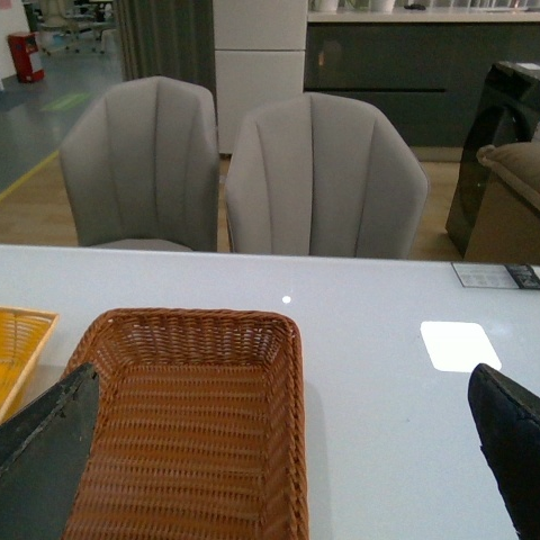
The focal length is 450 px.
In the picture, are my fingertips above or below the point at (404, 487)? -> above
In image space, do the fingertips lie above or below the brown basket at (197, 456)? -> above
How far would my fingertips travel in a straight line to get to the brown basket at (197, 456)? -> 0.388 m
